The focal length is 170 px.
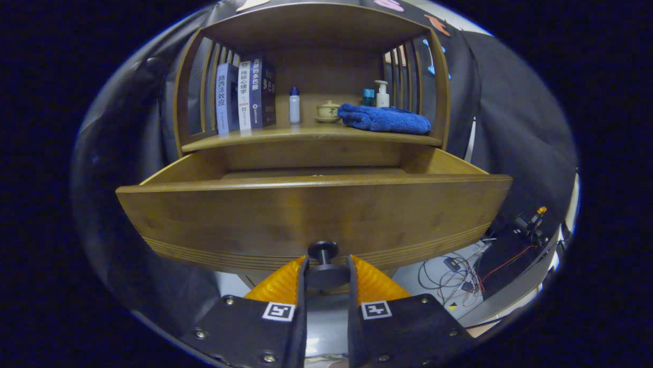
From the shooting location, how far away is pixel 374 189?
0.391ft

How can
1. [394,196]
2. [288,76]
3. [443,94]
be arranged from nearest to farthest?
[394,196]
[443,94]
[288,76]

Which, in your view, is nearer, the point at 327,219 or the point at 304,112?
the point at 327,219

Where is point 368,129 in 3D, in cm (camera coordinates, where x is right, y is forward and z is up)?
(8.1, 31.7, 12.2)

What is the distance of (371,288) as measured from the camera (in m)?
0.081

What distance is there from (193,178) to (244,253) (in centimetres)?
23.5

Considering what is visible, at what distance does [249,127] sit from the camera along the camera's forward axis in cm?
42.4

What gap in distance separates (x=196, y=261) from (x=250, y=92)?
0.453 m

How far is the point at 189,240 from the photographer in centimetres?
13.0

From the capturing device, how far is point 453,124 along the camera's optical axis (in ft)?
2.278

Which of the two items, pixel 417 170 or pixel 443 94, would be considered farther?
pixel 417 170

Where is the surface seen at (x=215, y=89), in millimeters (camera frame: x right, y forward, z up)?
(-297, 325, 295)

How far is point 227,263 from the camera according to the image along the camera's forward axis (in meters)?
0.142

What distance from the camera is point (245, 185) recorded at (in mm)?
113

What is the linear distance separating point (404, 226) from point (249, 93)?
486mm

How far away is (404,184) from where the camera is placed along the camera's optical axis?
12.0cm

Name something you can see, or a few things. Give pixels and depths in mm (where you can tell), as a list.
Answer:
- pump bottle (382,94): 483 mm
- countertop (304,135): 275 mm
- small white bottle (294,106): 464 mm
- drawer knob (325,263)
- wooden drawer (314,212): 124 mm
- lidded cup (328,111): 469 mm

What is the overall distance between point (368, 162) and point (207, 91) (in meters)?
0.483
